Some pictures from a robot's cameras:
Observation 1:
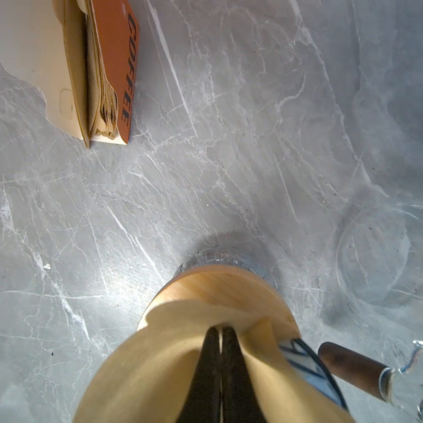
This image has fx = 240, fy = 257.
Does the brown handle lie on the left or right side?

right

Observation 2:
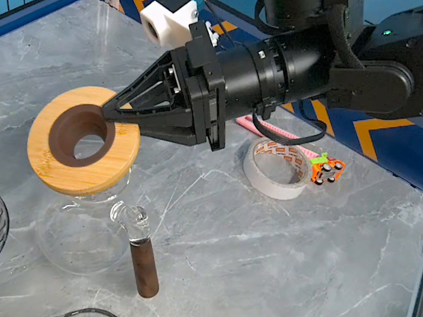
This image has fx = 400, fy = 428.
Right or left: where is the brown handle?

left

